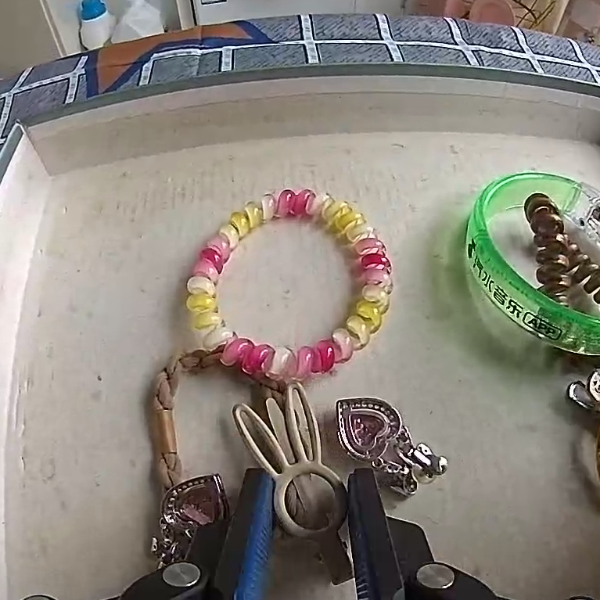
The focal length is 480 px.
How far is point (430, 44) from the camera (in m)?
0.218
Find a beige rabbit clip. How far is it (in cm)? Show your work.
Position in the image: (290, 430)
Edges: (266, 399), (344, 581)
Span in pixels = sqrt((344 - 266)^2 + (581 - 399)^2) = 198 px
Physical span ≈ 5.5 cm
Depth = focal length * physical span / span in pixels = 480 * 5.5 / 198 = 13.3 cm
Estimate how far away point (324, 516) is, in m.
0.127
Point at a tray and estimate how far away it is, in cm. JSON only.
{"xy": [60, 328], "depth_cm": 15.3}
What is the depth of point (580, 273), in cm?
14.6
